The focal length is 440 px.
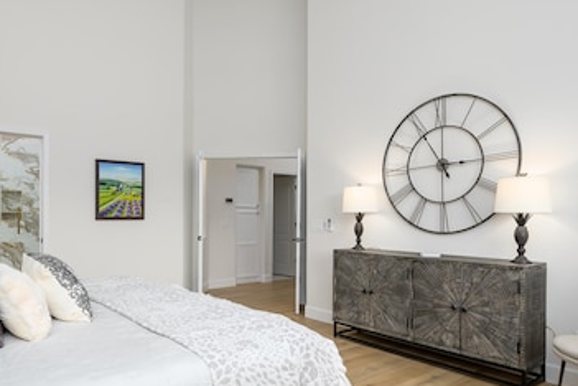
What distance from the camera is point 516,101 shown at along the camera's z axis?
3.69 metres

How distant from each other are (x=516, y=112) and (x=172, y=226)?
11.6ft

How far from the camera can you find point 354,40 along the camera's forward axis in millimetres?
4750

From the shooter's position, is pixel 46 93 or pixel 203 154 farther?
pixel 203 154

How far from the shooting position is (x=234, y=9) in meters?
5.87

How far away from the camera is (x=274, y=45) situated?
588cm

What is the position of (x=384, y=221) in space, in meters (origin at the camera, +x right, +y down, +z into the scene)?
(0.89, 0.30, 4.38)

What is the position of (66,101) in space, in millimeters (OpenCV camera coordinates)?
(-2209, -896, 4173)

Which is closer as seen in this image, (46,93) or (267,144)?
(46,93)

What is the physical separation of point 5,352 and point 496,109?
3.72 metres

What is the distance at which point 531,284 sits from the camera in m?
3.17

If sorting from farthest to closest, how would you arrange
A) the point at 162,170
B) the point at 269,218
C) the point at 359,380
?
1. the point at 269,218
2. the point at 162,170
3. the point at 359,380

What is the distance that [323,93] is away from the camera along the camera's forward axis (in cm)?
498

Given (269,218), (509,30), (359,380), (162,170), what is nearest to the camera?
(359,380)

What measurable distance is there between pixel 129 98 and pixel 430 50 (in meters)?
3.01

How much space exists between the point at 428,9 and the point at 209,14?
9.30ft

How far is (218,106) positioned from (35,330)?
15.1 ft

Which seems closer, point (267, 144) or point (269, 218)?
point (267, 144)

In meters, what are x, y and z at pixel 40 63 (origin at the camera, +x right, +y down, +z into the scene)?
(-2.37, -1.22, 4.01)

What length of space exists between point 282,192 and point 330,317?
425cm

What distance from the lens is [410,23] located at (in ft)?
14.3

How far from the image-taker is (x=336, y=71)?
16.0 feet

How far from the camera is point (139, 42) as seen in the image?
15.8 feet
